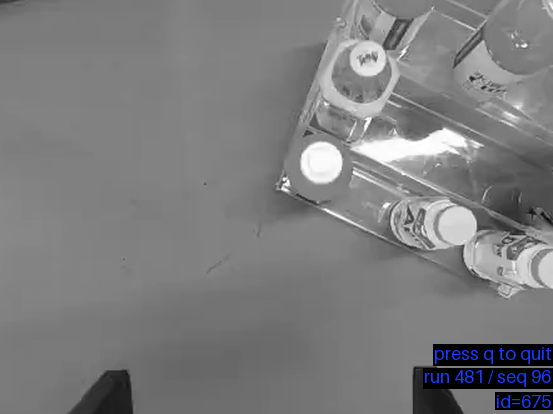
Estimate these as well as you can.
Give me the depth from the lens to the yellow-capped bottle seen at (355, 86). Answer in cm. About 38.3 cm
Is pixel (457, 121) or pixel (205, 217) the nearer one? Pixel (457, 121)
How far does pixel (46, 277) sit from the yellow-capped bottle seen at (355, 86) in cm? About 52.6 cm
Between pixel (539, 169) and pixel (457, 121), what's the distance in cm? About 14.7 cm
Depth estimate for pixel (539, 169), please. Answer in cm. About 60.4 cm
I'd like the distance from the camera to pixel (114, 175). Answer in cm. About 68.6 cm
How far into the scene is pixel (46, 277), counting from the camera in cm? About 68.9 cm
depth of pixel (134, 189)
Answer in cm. About 68.4 cm
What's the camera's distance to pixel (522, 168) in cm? About 60.9 cm
